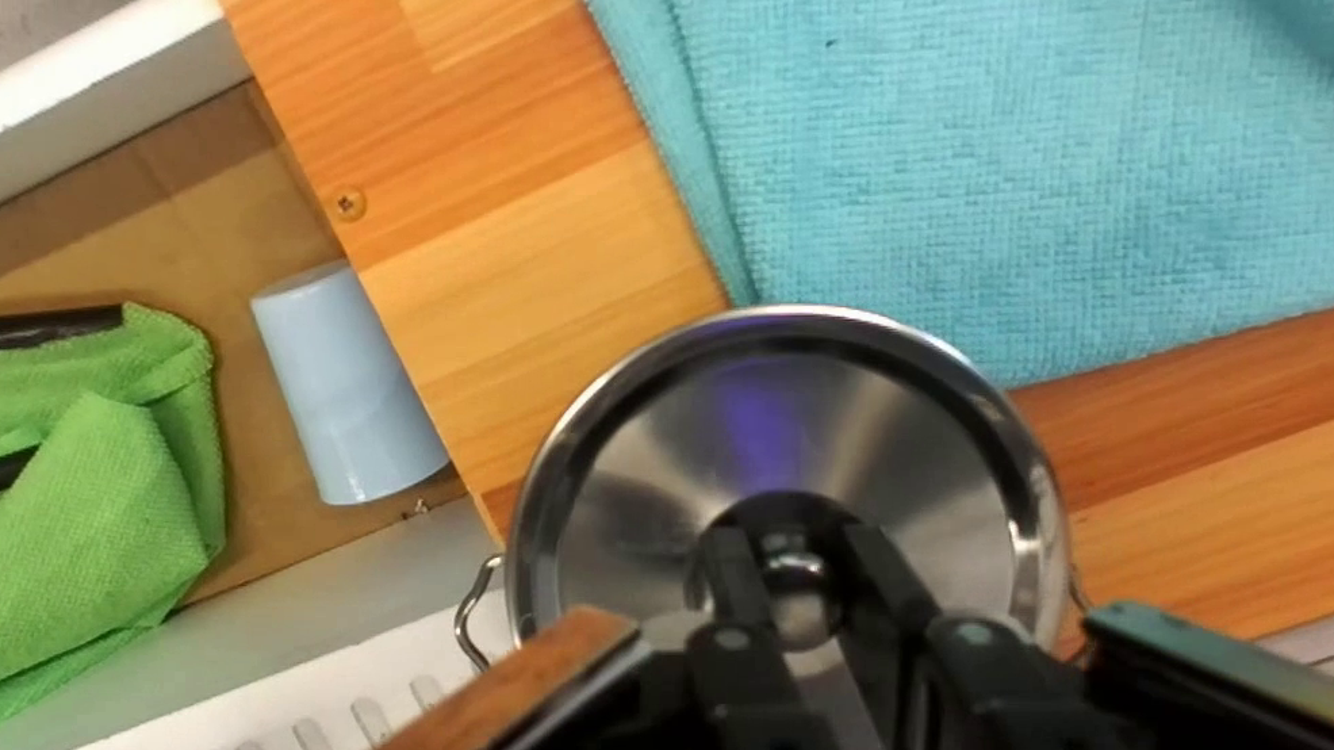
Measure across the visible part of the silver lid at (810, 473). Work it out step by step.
Physical size ≈ 9.1 cm
Edge pixels: (531, 472), (1056, 475)
Size in pixels = √((1056 - 531)² + (475 - 472)²) = 525 px
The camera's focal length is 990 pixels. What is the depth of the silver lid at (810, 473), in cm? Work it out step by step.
Depth = focal length × physical size / size in pixels = 990 × 9.1 / 525 = 17.2 cm
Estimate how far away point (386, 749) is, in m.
0.102
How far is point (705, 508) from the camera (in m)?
0.176
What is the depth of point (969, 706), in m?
0.110
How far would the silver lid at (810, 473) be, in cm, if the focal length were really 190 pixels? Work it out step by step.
Depth = focal length × physical size / size in pixels = 190 × 9.1 / 525 = 3.3 cm
